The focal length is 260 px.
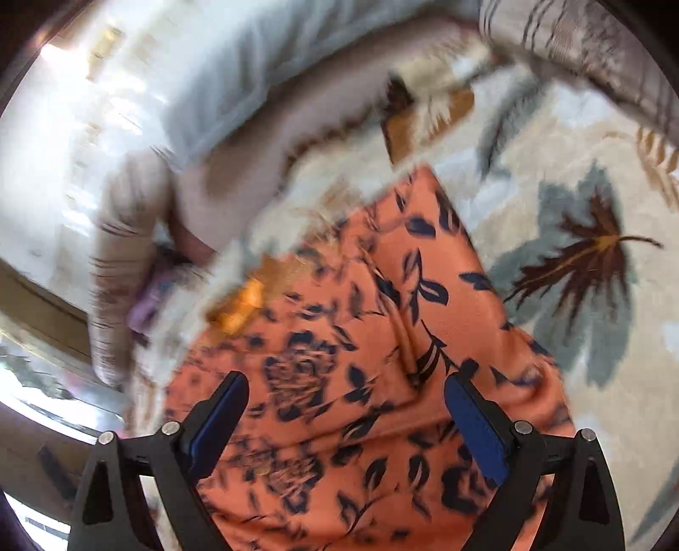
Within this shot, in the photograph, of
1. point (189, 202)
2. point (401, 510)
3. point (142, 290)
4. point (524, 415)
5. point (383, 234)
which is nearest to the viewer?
point (524, 415)

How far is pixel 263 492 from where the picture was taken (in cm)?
17.3

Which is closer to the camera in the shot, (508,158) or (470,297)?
(470,297)

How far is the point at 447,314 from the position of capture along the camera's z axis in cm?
13.9

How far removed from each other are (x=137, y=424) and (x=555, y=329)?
0.846 metres

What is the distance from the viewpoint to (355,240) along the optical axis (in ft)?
0.699

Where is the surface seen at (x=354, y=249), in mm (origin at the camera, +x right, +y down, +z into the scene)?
(8, -39, 207)

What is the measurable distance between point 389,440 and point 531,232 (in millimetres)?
162

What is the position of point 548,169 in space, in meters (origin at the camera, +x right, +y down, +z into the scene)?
(0.156, -0.099, 0.135)

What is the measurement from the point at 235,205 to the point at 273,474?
1.359ft

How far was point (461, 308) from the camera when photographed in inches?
5.29

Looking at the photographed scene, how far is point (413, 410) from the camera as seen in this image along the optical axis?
135 mm

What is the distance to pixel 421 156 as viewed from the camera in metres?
0.236

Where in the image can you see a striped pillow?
[572,43]

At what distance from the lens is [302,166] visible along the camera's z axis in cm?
35.2

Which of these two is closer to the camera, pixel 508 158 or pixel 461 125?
pixel 508 158

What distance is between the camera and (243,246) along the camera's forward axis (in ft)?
1.305

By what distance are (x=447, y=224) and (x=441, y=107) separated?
210 mm
